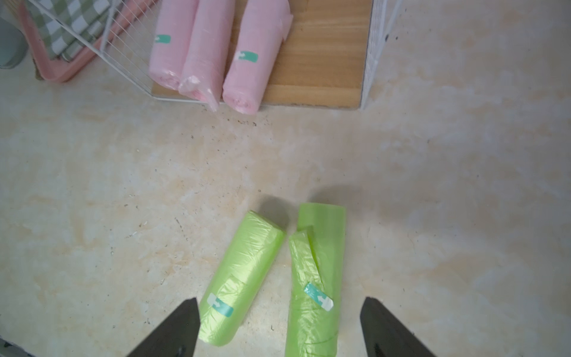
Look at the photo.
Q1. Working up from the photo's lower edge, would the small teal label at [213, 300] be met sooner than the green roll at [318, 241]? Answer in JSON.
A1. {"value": "yes"}

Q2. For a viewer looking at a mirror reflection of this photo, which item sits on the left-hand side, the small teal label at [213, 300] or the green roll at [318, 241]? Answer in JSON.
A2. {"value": "the green roll"}

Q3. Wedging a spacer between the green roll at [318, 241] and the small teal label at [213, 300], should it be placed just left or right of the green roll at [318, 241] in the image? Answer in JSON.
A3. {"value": "left"}

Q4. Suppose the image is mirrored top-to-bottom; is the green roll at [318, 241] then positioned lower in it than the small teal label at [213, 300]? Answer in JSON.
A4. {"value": "yes"}

